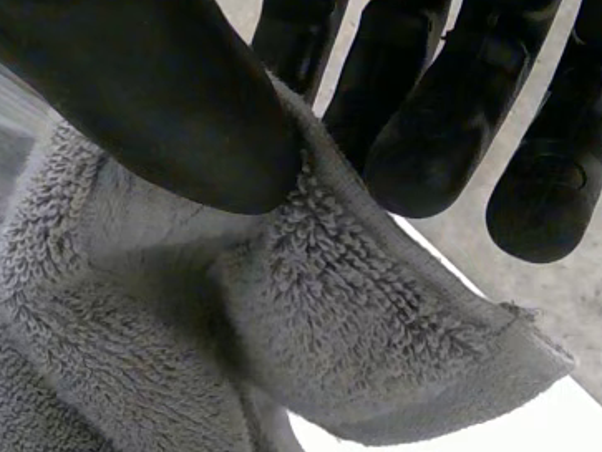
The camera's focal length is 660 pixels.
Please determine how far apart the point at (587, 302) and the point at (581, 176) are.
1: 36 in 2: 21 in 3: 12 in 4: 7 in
2
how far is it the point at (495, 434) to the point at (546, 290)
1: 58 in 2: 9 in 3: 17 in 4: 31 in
2
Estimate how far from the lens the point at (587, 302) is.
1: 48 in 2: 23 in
2
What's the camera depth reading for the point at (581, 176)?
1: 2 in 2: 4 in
2
